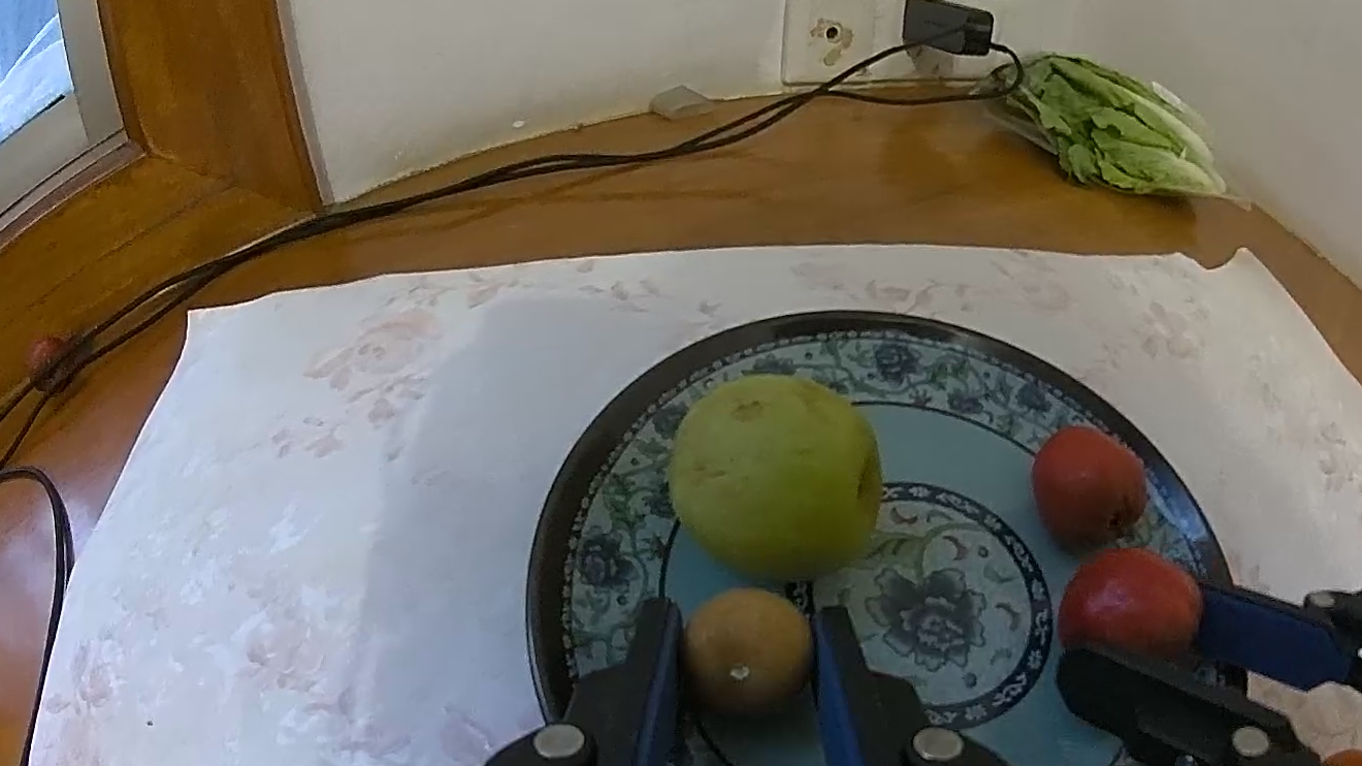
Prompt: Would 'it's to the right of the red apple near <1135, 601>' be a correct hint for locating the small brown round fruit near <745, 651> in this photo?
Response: no

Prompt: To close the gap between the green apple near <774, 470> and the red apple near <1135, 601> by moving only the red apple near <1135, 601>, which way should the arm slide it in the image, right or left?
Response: left

